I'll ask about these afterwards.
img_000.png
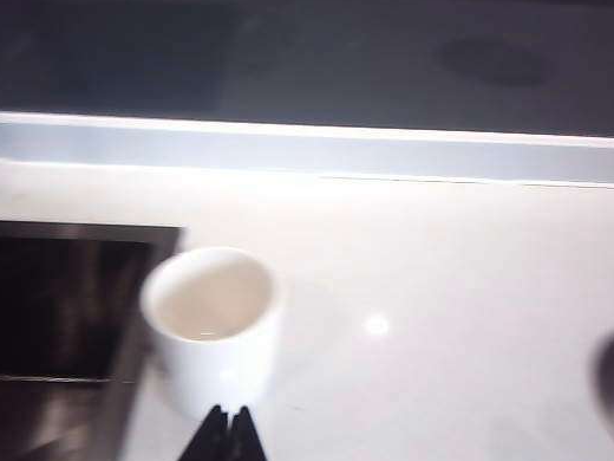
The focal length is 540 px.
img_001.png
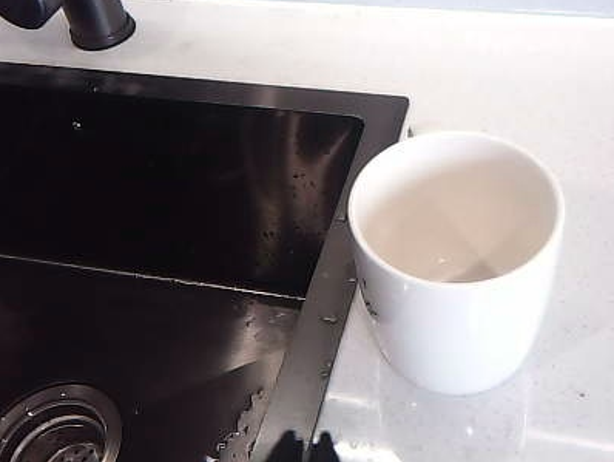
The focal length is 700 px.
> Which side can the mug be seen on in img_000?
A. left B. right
A
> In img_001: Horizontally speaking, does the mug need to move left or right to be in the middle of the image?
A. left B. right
A
